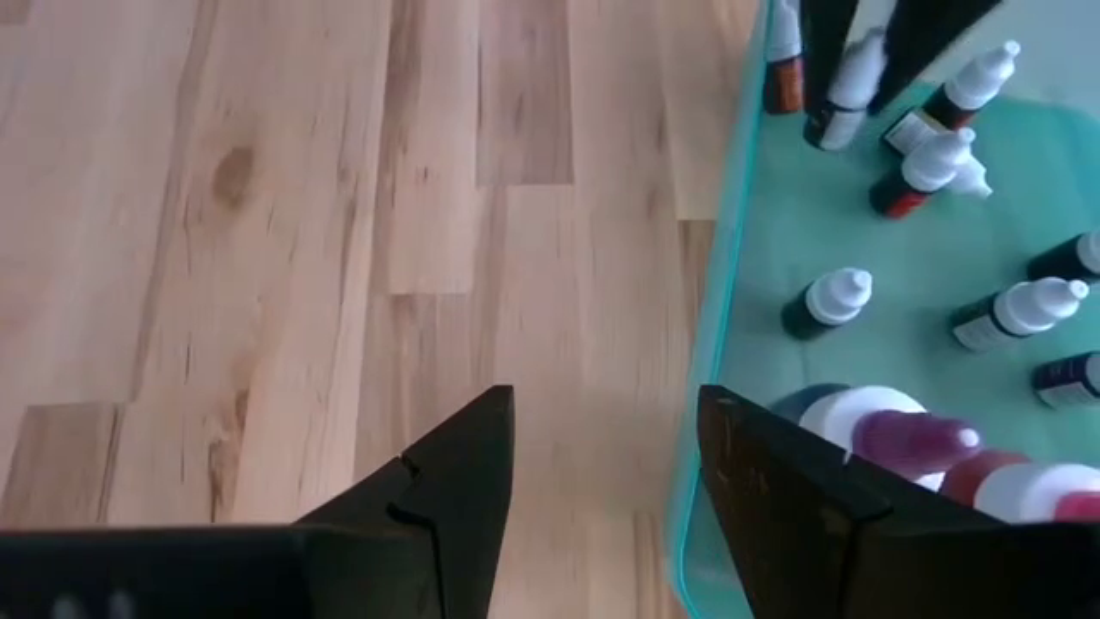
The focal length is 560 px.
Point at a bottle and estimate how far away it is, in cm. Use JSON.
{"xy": [1018, 312], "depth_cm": 20.0}
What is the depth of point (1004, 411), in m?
0.218
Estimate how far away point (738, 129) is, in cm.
25.5
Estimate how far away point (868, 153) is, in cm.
25.1
